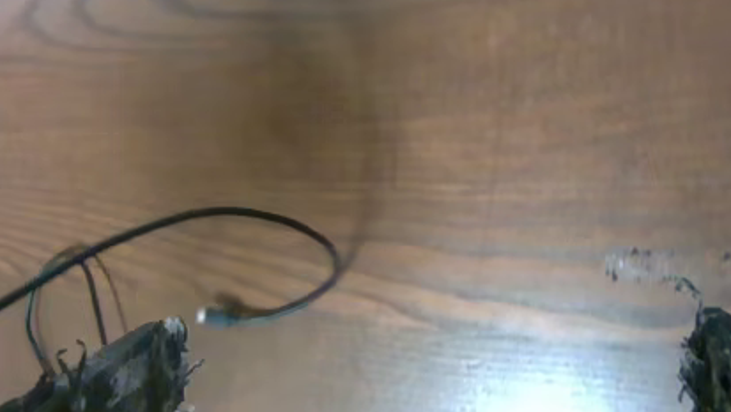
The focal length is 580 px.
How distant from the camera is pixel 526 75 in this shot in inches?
12.39

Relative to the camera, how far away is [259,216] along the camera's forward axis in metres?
0.425

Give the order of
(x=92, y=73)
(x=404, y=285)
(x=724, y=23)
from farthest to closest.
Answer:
(x=92, y=73) → (x=404, y=285) → (x=724, y=23)

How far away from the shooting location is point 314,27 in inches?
15.47

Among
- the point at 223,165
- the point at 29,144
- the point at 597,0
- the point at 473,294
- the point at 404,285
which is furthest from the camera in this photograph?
the point at 29,144

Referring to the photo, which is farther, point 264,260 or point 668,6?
point 264,260

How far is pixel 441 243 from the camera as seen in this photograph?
348 millimetres

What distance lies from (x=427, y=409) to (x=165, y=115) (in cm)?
30.4

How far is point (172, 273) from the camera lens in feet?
1.566

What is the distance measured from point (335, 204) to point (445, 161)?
0.279 ft

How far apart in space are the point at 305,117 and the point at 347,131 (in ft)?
0.122

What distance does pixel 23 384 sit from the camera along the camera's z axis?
59.7cm

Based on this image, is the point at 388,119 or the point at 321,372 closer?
the point at 388,119

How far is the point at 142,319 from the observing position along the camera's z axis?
1.637ft

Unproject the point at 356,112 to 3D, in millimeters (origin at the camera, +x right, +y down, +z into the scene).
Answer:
(-5, -62, 377)

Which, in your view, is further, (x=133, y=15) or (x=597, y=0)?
(x=133, y=15)

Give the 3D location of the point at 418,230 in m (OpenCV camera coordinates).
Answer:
(0.034, 0.015, 0.356)

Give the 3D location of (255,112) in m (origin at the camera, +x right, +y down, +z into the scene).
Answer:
(-0.079, -0.069, 0.424)

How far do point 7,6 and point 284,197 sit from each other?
407 millimetres

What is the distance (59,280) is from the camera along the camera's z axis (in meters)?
0.561

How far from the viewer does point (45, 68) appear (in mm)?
565

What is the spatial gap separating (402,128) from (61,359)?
40.9 centimetres

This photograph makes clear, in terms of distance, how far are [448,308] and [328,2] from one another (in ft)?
0.712
